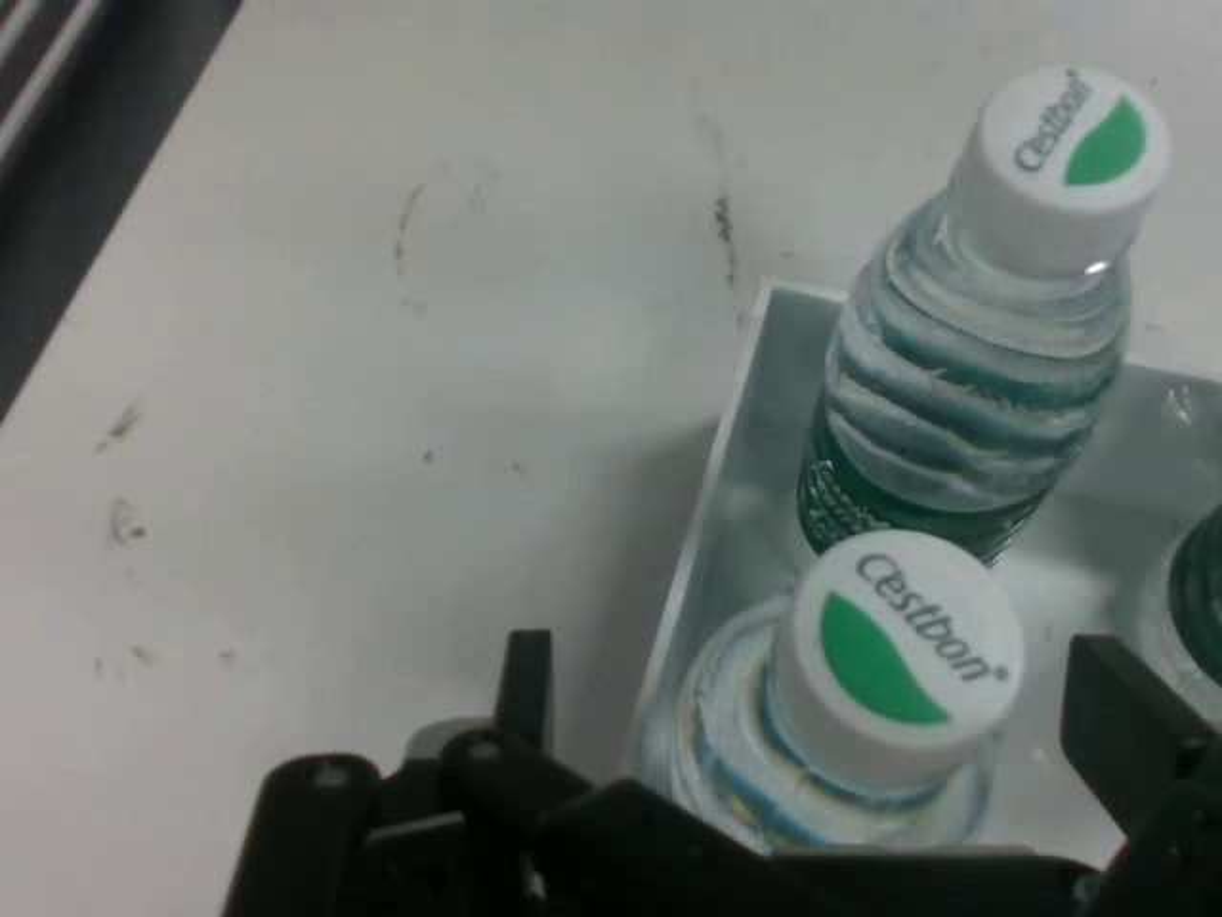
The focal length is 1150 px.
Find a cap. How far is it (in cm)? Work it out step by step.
Position in the image: (898, 650)
Endpoints: (833, 776), (961, 548)
Span in the image = √((961 − 833)² + (776 − 548)²) = 261 px
True span ≈ 3.8 cm
Distance from the camera = focal length × true span / span in the image = 1150 × 3.8 / 261 = 16.7 cm
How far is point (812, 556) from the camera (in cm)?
33.3
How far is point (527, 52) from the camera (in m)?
0.472
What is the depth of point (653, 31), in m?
0.474
